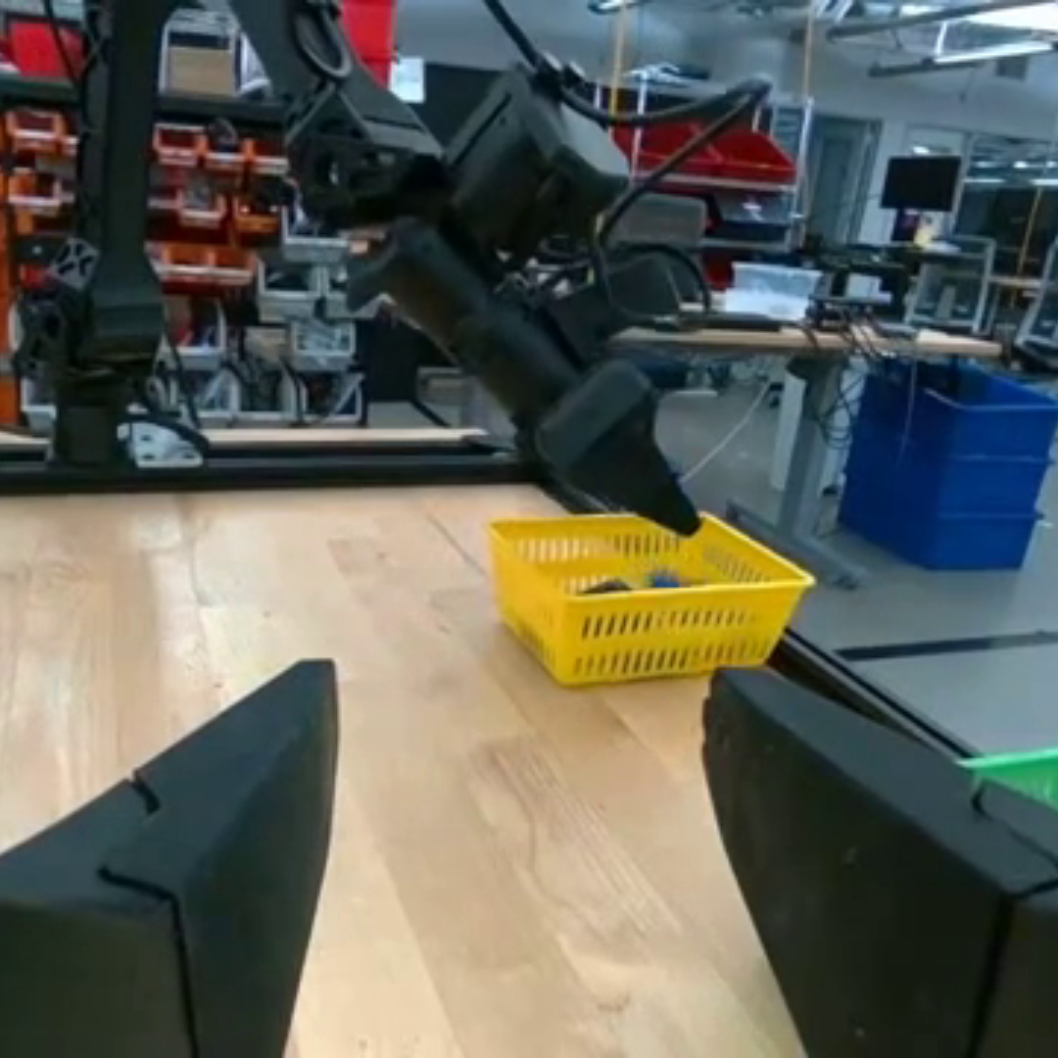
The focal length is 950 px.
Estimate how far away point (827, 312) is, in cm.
280.8
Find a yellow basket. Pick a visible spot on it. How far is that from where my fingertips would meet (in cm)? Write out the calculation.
Where the fingertips would meet: pixel (517, 696), depth: about 10.9 cm
Yellow basket: pixel (639, 633), depth: about 48.0 cm
Forward = object depth - fingertip depth = 48.0 - 10.9 = 37.1 cm
Right of the fingertips: about 9.8 cm
Down from the fingertips: about 3.1 cm
Straight-line distance = sqrt(forward^2 + right^2 + down^2) = sqrt(37.1^2 + 9.8^2 + 3.1^2) = 38.5 cm
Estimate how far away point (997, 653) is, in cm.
253.4
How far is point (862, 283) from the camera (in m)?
3.531
